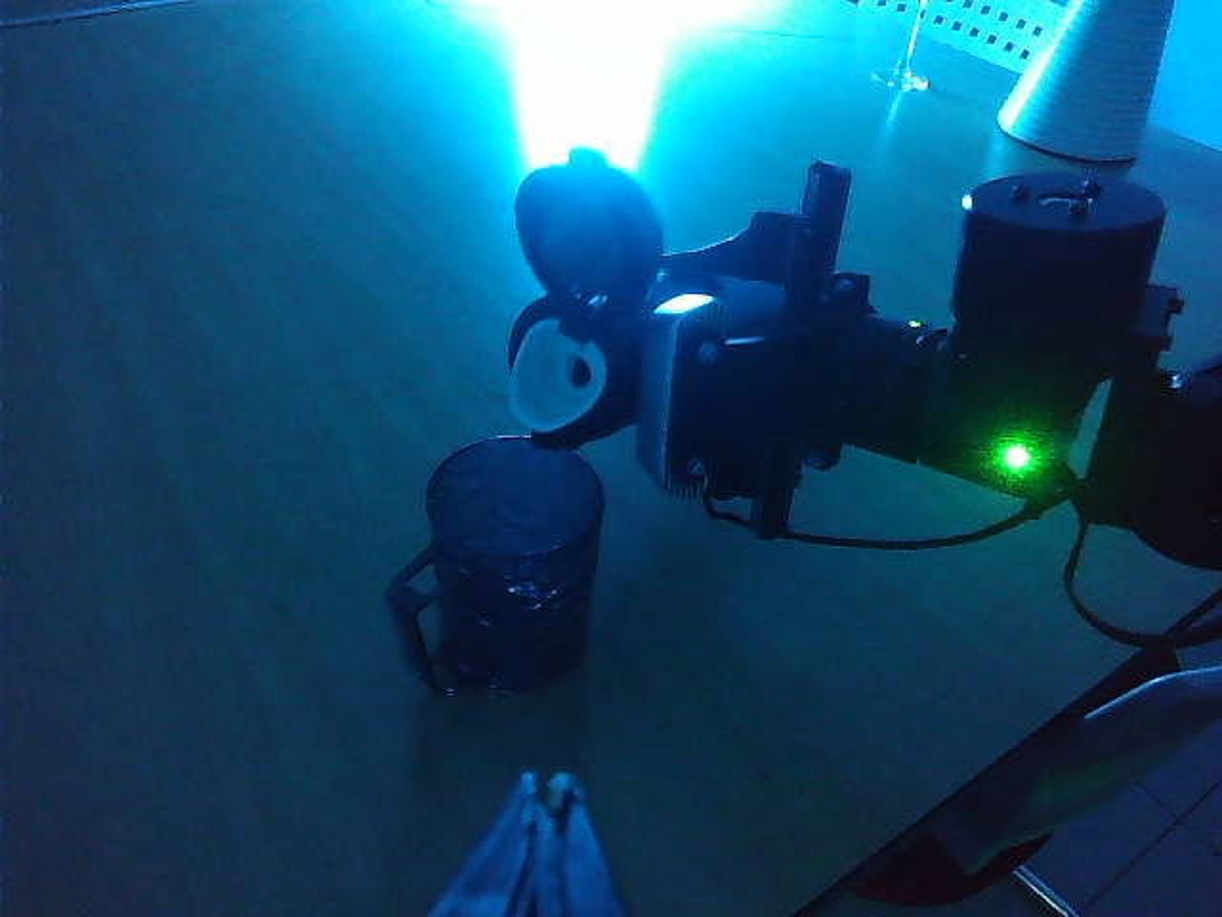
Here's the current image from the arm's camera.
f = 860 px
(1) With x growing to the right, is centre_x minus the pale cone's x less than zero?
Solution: Yes
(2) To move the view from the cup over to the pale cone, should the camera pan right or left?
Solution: Right
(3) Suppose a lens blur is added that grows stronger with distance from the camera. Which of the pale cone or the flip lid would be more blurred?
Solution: The pale cone
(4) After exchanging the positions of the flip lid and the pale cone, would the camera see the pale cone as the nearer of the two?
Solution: Yes
